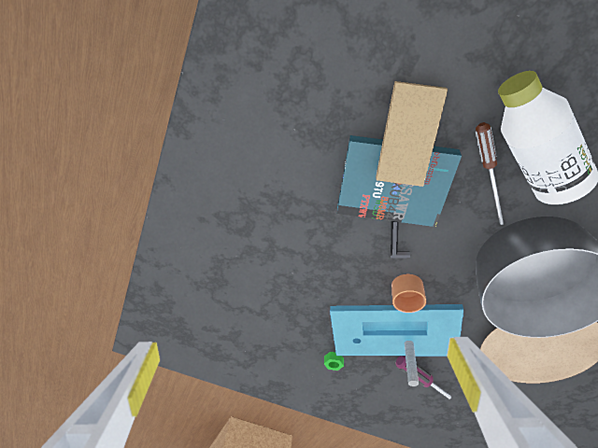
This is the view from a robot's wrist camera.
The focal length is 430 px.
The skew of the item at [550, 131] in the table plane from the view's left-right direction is 52°.
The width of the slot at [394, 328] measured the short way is 1 inch.
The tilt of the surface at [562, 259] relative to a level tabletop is 0°.
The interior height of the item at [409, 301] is 1 inch.
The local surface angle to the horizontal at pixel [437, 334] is 0°.
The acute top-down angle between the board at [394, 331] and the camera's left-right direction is 8°.
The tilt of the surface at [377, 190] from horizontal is 0°.
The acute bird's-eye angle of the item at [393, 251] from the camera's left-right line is 83°.
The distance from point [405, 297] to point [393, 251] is 3 inches.
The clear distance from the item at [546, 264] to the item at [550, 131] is 2 inches.
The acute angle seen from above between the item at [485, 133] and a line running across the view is 66°.
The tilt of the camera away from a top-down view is 39°.
